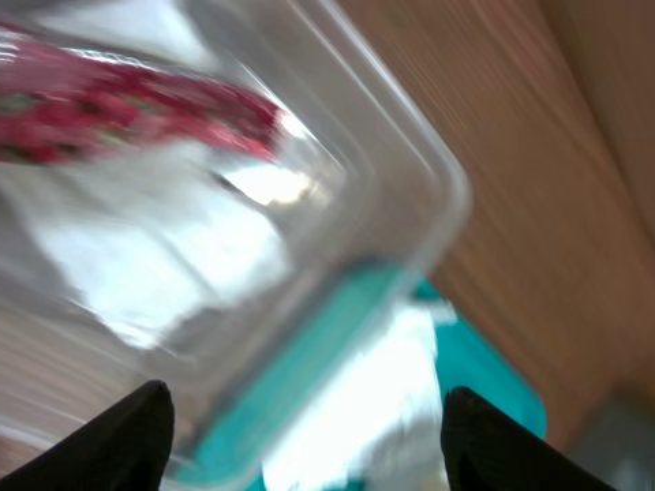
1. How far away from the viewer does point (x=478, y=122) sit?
12.6 inches.
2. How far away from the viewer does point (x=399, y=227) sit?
12.4 inches.
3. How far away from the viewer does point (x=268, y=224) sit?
10.3 inches.
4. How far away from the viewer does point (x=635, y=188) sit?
15.5 inches.
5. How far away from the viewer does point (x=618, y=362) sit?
19.3 inches.
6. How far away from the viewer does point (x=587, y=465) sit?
18.6 inches.
